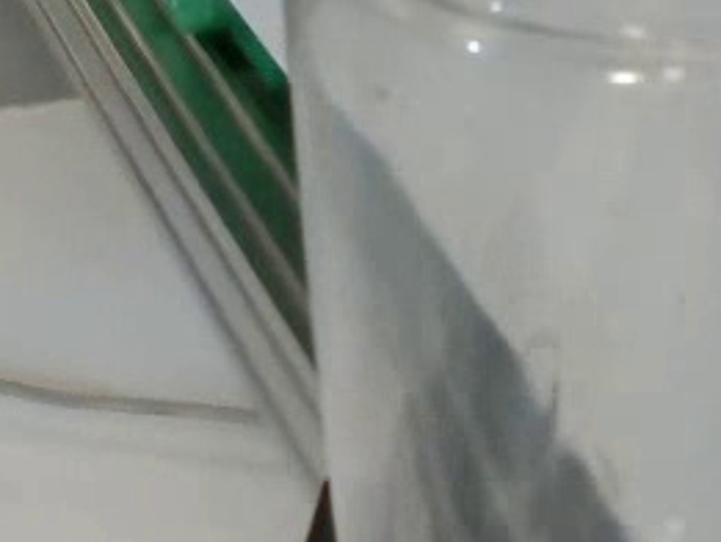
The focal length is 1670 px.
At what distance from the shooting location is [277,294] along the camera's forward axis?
763mm

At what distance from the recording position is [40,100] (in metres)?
0.96

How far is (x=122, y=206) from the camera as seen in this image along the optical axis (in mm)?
895

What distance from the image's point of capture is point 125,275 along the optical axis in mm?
855

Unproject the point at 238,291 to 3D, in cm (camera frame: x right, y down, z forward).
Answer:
(-5.8, 1.0, 78.7)

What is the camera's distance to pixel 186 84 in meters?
0.88

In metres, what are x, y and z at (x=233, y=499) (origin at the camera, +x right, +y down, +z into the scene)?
(-0.058, 0.104, 0.757)

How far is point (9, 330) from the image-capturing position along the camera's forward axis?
81.4cm

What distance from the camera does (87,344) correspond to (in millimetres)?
815

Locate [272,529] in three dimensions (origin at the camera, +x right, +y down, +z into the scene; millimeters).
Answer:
(-40, 116, 747)

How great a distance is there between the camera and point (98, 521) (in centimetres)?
73.6

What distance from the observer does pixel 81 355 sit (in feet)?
2.65
